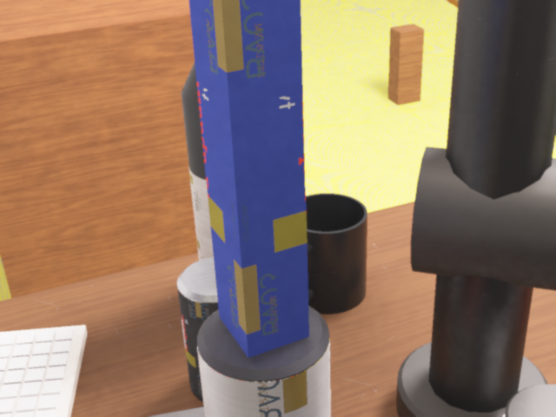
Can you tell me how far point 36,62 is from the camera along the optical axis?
1.85 meters

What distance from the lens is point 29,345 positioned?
0.75 metres

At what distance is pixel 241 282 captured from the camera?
385 millimetres

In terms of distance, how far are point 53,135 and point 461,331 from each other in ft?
5.11

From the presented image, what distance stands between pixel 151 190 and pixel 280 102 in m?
1.81

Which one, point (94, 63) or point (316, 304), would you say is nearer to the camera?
point (316, 304)

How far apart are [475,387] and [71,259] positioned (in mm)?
1679

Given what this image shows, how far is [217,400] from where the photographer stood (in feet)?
1.37

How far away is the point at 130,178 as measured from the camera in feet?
6.84

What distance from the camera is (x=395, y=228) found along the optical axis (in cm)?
94.9

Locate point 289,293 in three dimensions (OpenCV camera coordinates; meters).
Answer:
(0.006, 0.044, 0.401)

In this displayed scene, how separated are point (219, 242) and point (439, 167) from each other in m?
0.21

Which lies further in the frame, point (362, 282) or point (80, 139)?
point (80, 139)

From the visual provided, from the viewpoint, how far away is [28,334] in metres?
0.77

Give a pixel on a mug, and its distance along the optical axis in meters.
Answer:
(336, 252), 0.766 meters

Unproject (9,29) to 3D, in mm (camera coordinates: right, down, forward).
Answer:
(-650, -433, 1872)

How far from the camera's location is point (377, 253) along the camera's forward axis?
90.1cm

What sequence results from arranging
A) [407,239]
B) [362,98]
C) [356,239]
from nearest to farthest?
[356,239]
[407,239]
[362,98]
